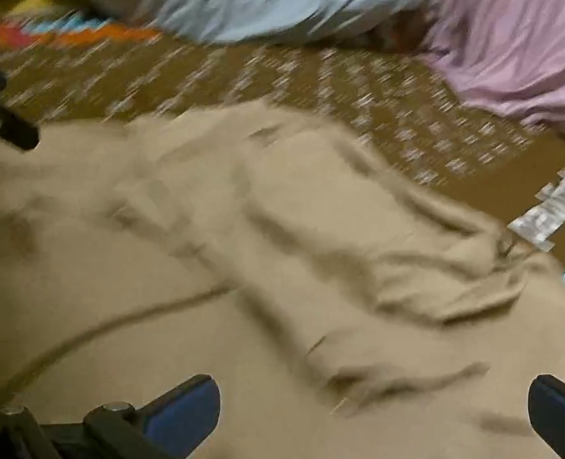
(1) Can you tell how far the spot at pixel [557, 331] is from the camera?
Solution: 35.8 centimeters
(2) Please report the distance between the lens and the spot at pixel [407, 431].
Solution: 25.0 centimeters
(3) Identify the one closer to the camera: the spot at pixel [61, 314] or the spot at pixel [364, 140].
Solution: the spot at pixel [61, 314]
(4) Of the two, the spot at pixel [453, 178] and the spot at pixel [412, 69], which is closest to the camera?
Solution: the spot at pixel [453, 178]
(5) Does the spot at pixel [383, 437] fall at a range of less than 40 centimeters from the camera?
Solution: yes
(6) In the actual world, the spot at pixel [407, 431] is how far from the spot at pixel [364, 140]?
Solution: 52.0 centimeters
